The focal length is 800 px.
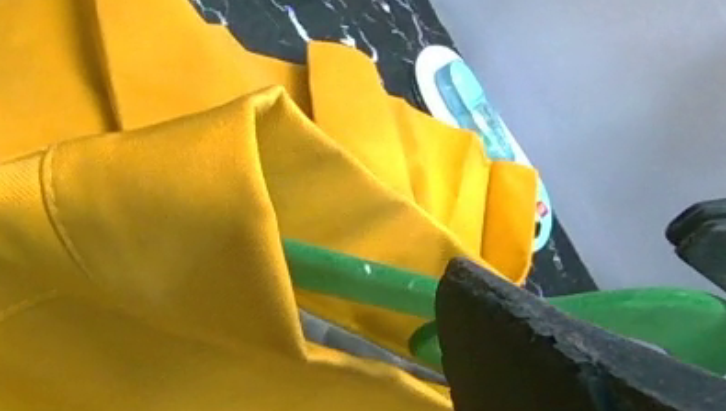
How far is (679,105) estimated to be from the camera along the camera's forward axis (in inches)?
23.71

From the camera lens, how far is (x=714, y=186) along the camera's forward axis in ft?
2.03

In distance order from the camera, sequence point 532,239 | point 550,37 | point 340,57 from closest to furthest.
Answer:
1. point 340,57
2. point 532,239
3. point 550,37

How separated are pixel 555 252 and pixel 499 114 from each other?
118 mm

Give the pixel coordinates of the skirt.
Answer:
(146, 191)

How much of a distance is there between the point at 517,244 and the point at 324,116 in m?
0.16

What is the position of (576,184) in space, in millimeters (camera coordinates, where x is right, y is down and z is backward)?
(164, -17, -667)

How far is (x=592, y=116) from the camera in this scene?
636 millimetres

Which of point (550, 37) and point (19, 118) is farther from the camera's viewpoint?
point (550, 37)

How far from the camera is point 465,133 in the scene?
55.0 cm

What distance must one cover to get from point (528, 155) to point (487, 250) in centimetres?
16.4

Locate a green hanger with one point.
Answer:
(366, 279)

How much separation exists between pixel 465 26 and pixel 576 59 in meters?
0.09

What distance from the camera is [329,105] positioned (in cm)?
47.3

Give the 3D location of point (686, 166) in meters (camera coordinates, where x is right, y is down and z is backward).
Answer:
(0.228, -0.029, -0.621)

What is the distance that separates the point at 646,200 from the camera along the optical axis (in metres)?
0.65

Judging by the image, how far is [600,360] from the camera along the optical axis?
101mm

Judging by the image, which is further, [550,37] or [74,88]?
[550,37]

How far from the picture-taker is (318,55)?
0.49 metres
